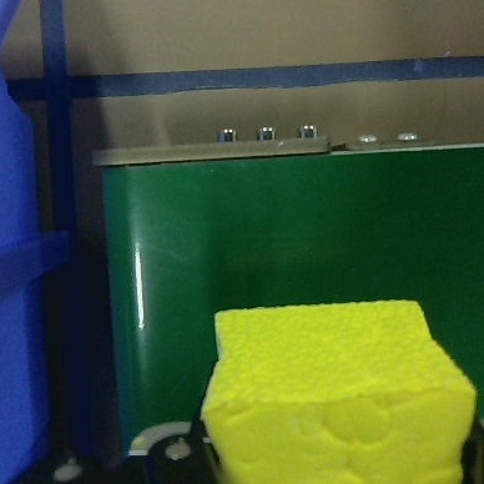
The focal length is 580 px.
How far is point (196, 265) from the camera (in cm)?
19.6
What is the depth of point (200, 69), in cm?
26.2
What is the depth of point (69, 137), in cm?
25.9
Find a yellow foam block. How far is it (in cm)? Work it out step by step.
Position in the image: (383, 393)
Edge pixels: (207, 392), (474, 392)
Apparent size = 474 - 207 = 267 px
Actual size ≈ 5.7 cm
Depth = focal length × actual size / apparent size = 580 × 5.7 / 267 = 12.4 cm
